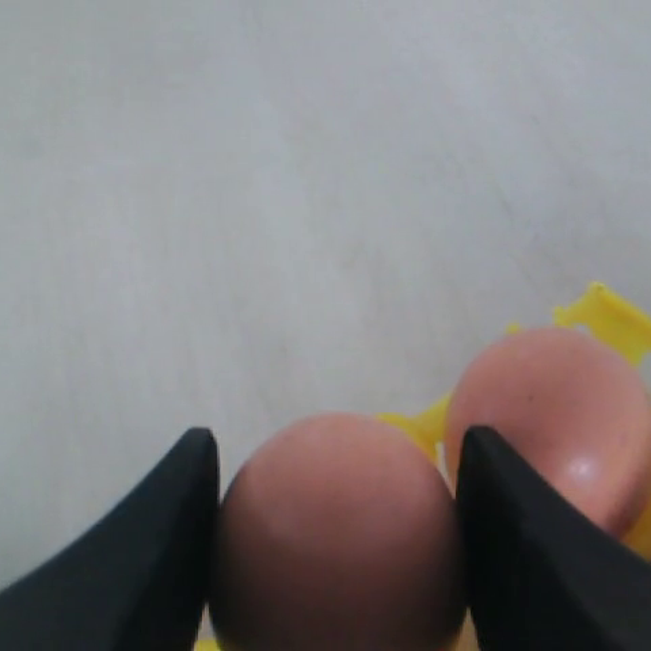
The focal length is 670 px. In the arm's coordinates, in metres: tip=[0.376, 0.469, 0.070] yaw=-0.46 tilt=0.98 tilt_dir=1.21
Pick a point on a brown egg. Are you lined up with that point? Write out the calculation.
Brown egg: pixel (335, 536)
Spot straight below the gripper: (340, 475)
Error right in the image: about 0.002 m
Error up in the image: about -0.018 m
Image right, in the arm's axes = (cos(yaw), sin(yaw)) = (cos(-0.46), sin(-0.46)) = (0.896, -0.444)
Image up, in the arm's axes = (-sin(yaw), cos(yaw)) = (0.444, 0.896)
Move = error right * image right + error up * image up = 0.002 * (0.896, -0.444) + (-0.018) * (0.444, 0.896) = (-0.006, -0.017) m
New position = tip + move = (0.376, 0.469) + (-0.006, -0.017) = (0.370, 0.452) m
Length of the move = sqrt((-0.006)^2 + (-0.017)^2) = 0.018 m
Lined up (within 0.02 m)? 0.018 < 0.02, so yes
